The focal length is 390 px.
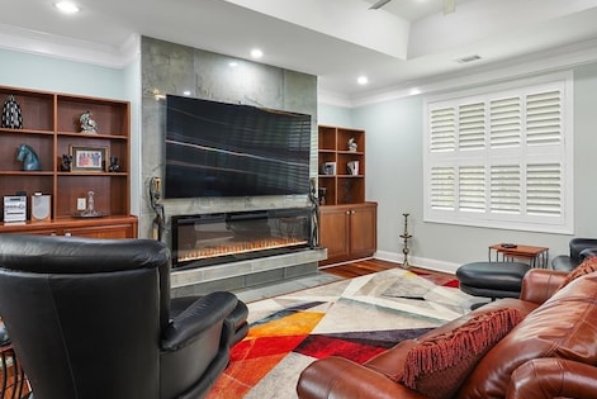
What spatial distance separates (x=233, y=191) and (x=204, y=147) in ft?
1.99

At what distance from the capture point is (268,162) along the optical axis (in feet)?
16.0

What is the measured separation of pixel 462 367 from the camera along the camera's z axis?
113 cm

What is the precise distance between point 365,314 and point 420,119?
321 cm

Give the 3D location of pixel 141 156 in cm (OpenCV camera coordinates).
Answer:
(-153, -43, 404)

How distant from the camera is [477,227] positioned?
497 cm

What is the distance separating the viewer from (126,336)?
149cm

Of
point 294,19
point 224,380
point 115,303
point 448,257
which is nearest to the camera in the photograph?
point 115,303

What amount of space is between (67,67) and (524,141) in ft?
16.7

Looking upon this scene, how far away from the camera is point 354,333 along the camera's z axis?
3187 mm

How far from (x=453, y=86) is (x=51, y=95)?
15.1 ft

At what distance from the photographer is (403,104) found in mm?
5829

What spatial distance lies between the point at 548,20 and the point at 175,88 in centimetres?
364

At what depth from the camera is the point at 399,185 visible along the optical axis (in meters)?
5.96

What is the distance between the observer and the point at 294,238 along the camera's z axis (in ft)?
17.1

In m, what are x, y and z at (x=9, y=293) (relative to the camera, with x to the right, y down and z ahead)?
(-1.00, 0.32, 1.49)

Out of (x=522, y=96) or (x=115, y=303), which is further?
(x=522, y=96)

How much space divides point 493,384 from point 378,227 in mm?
5331

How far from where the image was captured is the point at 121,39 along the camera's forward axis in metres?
4.14

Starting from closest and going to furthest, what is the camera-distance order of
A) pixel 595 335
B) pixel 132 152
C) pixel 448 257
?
pixel 595 335 < pixel 132 152 < pixel 448 257

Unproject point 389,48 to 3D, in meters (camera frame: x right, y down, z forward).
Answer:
(1.04, -1.70, 4.30)

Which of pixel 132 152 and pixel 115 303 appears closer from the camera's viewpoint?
pixel 115 303

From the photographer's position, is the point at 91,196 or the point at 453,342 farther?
the point at 91,196
